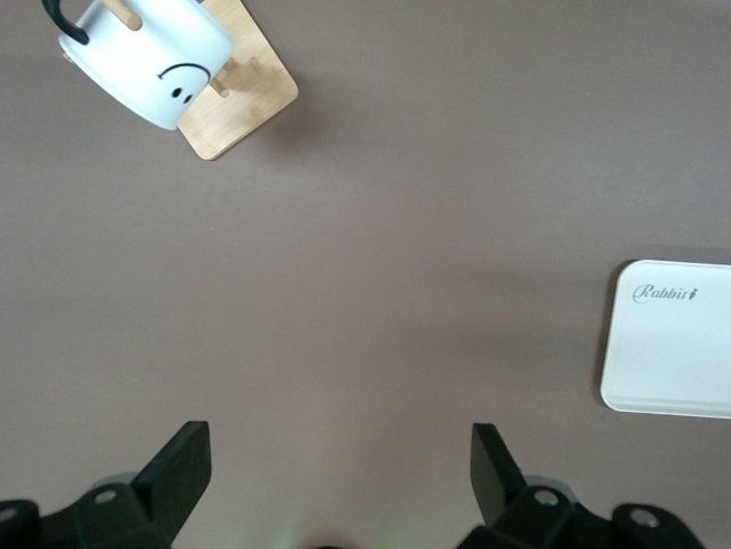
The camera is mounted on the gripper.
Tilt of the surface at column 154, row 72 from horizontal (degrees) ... 45
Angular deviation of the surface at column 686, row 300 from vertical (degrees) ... 89
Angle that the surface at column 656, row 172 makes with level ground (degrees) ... 0
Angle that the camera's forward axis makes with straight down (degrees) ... 9
